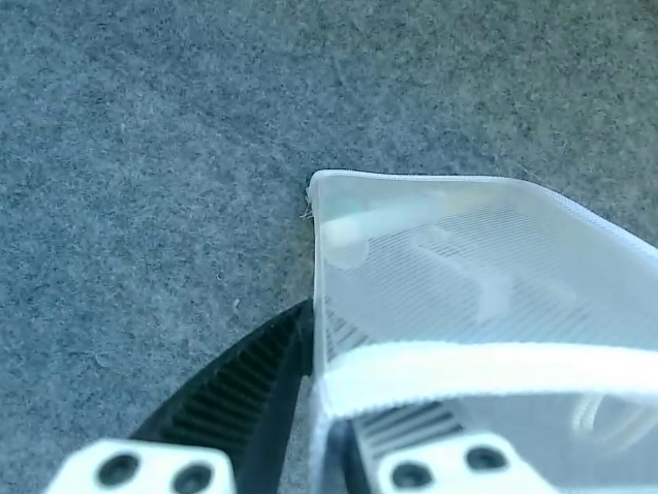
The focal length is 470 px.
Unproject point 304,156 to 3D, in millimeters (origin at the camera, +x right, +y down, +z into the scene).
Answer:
(-15, -55, 285)

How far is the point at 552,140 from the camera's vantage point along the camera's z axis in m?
0.309

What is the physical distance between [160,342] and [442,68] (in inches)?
9.51

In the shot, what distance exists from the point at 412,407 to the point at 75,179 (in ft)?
0.813

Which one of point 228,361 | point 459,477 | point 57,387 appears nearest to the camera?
point 459,477

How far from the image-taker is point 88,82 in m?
0.272

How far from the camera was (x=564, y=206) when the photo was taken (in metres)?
0.296

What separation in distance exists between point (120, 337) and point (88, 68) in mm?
156

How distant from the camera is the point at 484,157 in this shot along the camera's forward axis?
11.86 inches

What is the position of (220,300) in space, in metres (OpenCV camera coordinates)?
(-0.063, 0.031, 0.271)

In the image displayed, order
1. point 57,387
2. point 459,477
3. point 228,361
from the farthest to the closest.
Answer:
point 57,387
point 228,361
point 459,477

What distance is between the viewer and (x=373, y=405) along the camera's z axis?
3.53 inches

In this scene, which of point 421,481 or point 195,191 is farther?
point 195,191

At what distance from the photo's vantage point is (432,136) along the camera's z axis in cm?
29.8

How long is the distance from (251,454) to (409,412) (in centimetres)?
3.1

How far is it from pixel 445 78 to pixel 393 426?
0.872ft

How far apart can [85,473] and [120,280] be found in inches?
8.34

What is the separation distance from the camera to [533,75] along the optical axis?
31.1 cm

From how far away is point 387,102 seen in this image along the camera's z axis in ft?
0.970

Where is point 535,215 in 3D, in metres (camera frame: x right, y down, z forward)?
(0.126, -0.019, 0.286)

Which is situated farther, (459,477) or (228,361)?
(228,361)

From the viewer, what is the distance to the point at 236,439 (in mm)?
85

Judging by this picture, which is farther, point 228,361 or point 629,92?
point 629,92
